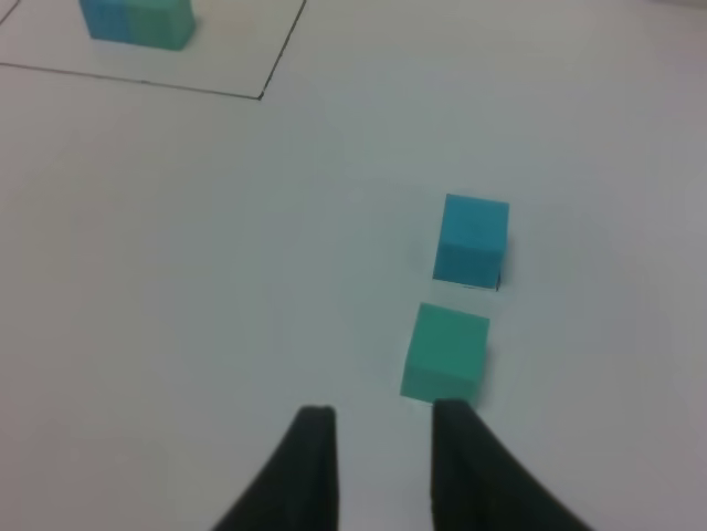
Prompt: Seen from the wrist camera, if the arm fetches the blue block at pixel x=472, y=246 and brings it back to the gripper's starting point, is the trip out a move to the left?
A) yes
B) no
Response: B

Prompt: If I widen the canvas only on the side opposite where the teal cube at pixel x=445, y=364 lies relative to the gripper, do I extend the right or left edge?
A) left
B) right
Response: A

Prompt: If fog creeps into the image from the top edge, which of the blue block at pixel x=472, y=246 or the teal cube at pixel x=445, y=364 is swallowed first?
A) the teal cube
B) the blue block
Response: B

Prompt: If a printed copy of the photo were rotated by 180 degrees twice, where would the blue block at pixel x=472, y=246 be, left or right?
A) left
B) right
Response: B

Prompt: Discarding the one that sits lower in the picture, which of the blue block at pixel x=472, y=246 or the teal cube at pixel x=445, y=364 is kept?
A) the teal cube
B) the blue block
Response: B

